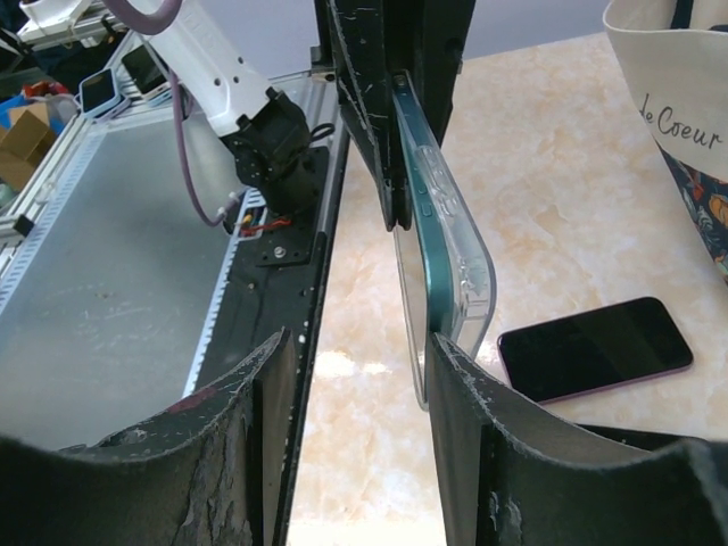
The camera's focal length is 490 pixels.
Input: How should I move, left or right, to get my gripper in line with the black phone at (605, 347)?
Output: Right.
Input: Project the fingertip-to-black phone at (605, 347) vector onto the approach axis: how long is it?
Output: Roughly 14.2 cm.
